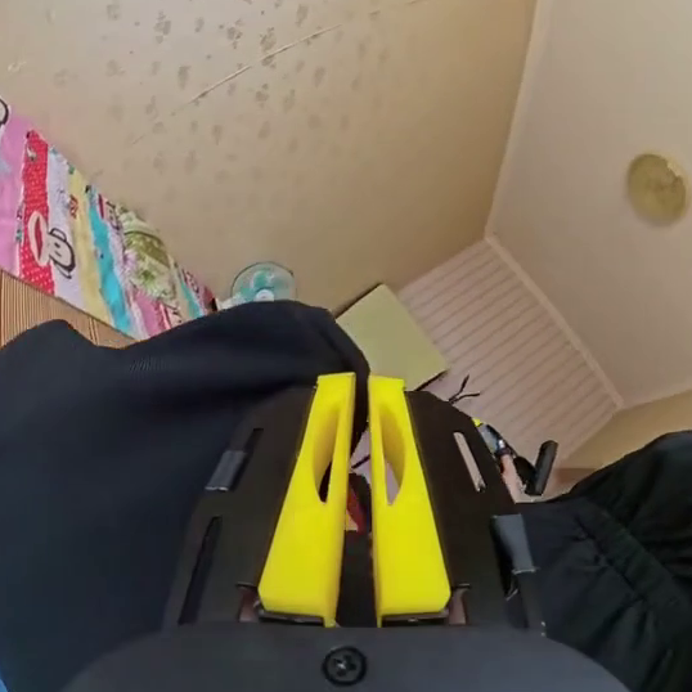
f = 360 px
Tell me the distance from the viewpoint to the surface at (573,392). I need it in feet.
=> 11.8 feet
what's the real distance the surface at (573,392) to the surface at (182,239)
I need it in feet.
=> 13.3 feet
Depth check: is the surface at (182,239) in front of the surface at (336,200) from the camera's point of view? True or false?
=> true
The surface at (431,251) or the surface at (422,163), which one's closer?
=> the surface at (422,163)
what is distance of the surface at (535,362) to the camera
I need it in feet.
=> 12.4 feet
Estimate, in the real 3D scene, the distance from the surface at (431,251) to the surface at (535,362). I need it in feet.
=> 5.6 feet
Where along the depth axis is the surface at (471,113), counting from the camera, in feet?
=> 7.8 feet
